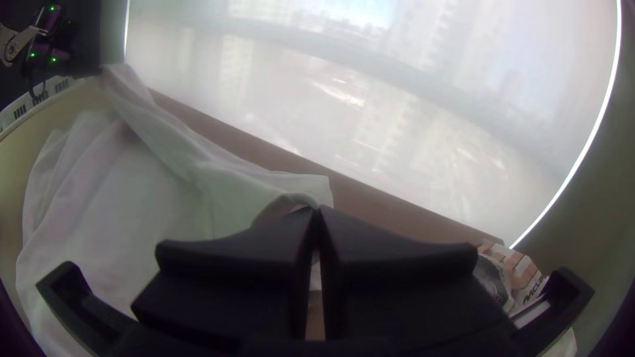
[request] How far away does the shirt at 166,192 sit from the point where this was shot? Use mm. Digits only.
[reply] 257
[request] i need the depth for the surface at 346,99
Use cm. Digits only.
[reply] 55.3
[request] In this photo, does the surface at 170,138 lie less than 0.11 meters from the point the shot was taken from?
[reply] No
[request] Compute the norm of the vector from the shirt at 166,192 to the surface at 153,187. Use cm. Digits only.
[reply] 2.4
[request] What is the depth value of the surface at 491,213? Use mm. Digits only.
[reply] 525
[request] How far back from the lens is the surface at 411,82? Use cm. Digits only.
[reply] 47.5
